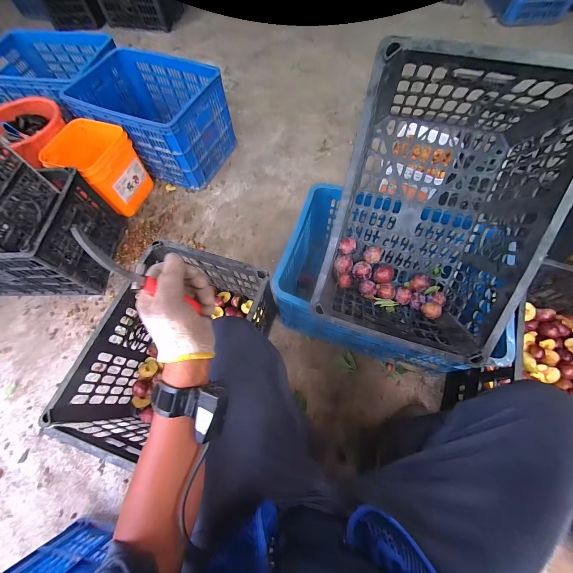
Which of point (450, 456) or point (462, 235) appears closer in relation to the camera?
point (450, 456)

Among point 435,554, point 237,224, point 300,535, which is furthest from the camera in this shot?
point 237,224

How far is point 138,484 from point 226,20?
2.335m

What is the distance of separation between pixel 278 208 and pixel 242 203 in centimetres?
15.8

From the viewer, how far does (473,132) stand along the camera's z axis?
23.72 inches

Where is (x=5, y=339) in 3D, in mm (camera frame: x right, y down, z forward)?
(-1015, 193, 935)

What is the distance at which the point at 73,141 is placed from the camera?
99.4 cm

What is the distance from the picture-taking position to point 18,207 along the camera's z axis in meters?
0.791

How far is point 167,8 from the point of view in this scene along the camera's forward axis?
1.679 m

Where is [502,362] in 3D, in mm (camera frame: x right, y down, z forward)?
(440, 155, 528)

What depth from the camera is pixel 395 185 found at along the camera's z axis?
0.683 m

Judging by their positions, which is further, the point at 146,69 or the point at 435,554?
the point at 146,69

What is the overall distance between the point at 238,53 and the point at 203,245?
1.356m

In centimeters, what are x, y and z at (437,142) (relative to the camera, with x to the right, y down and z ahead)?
(37.1, -35.5, 63.7)

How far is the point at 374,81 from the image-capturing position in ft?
1.380

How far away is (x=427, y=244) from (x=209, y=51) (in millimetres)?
1826

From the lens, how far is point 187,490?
299 mm

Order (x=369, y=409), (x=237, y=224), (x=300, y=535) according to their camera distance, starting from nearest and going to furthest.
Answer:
(x=300, y=535) < (x=369, y=409) < (x=237, y=224)

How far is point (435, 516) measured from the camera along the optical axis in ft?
1.358

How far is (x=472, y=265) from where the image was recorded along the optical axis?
2.018 ft

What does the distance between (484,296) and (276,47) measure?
181.4 cm

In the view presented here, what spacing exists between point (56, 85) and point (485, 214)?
1657 millimetres

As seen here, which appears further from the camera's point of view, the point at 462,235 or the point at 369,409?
the point at 369,409
